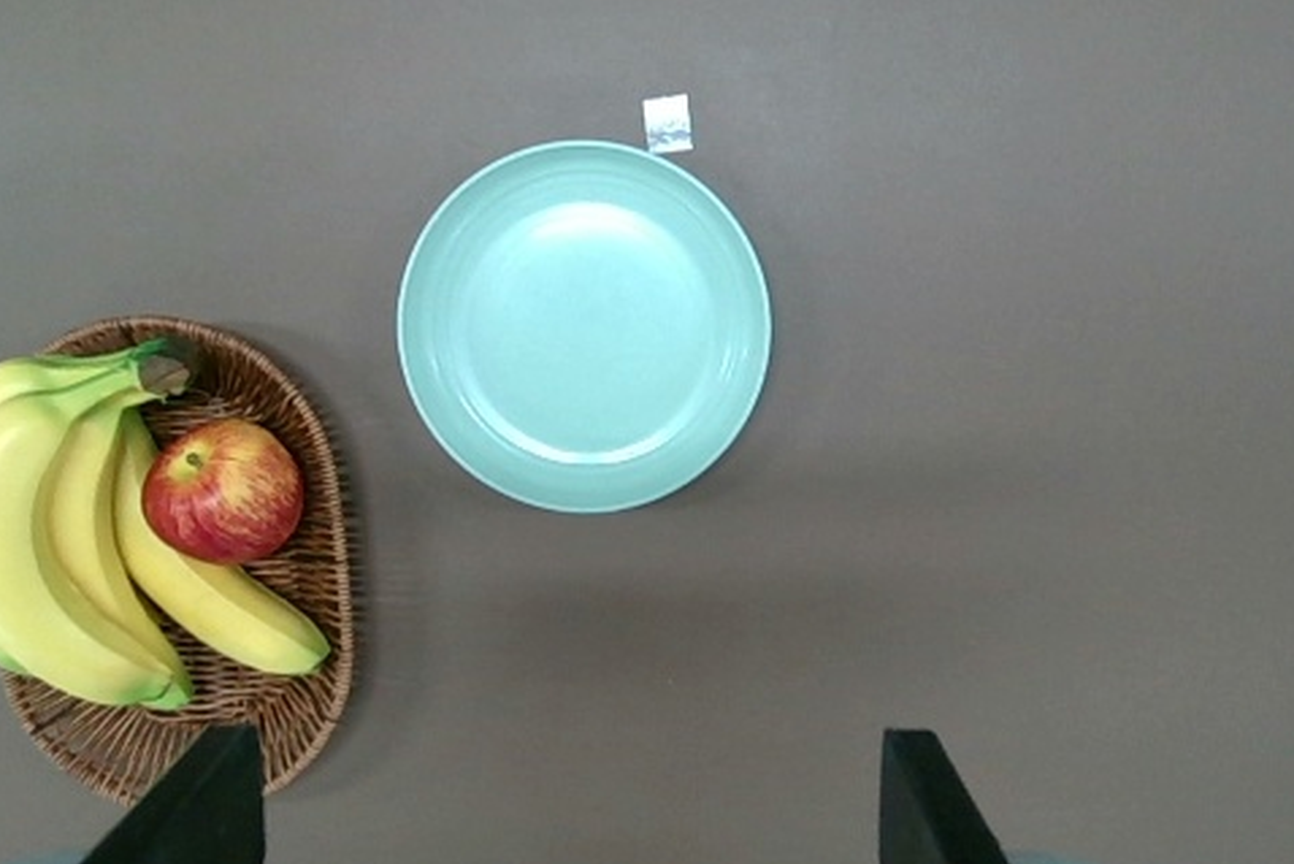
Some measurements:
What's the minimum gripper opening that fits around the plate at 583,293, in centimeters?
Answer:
20.0
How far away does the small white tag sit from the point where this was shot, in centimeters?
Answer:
56.4
